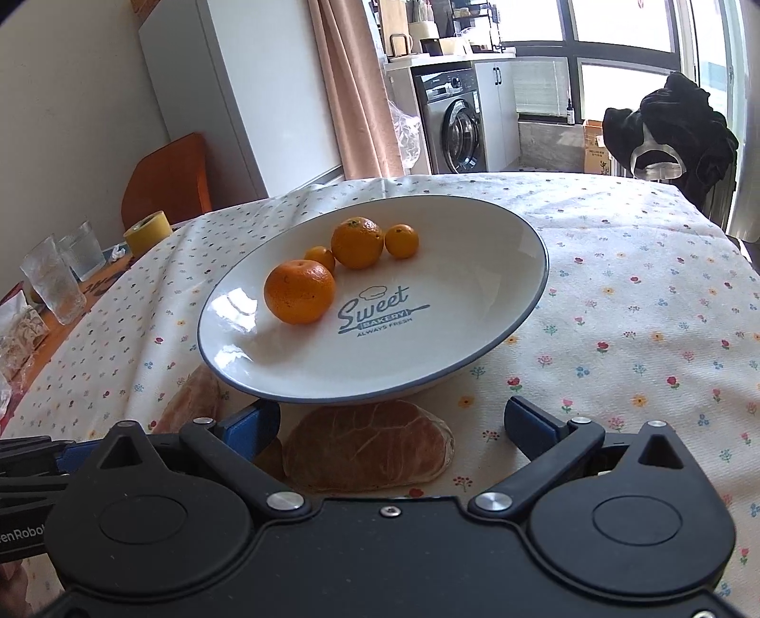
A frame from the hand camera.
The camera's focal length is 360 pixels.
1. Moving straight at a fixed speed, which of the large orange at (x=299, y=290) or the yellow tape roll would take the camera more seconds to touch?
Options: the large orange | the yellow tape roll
the yellow tape roll
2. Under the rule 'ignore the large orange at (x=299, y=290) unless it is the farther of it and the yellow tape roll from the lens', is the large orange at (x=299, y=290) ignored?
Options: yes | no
yes
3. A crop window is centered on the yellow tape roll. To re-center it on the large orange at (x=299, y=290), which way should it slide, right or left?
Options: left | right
right
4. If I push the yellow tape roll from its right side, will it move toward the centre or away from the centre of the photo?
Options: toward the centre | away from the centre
away from the centre
